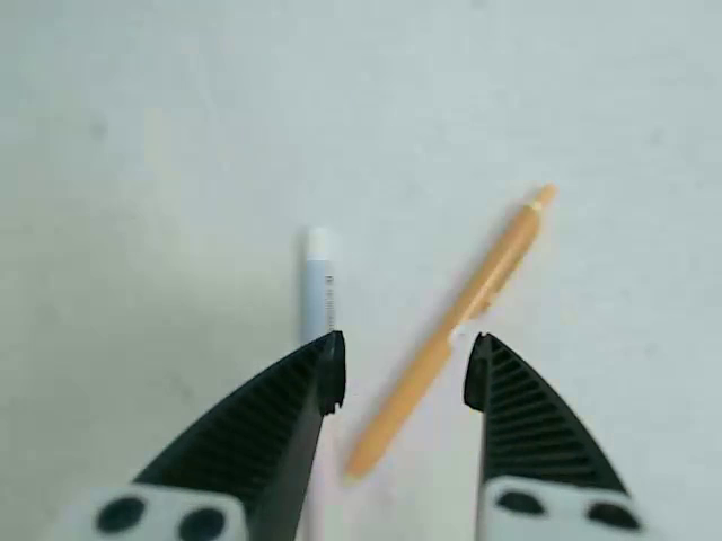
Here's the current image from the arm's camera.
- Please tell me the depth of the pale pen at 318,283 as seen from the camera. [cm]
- 21.0 cm
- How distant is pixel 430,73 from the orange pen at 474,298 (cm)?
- 9.8 cm
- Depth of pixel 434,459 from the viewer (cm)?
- 20.7 cm
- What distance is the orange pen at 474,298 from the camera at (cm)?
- 20.4 cm
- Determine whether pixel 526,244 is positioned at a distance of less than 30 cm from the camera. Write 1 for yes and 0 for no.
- 1
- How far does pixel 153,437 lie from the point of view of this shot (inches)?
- 8.3 in
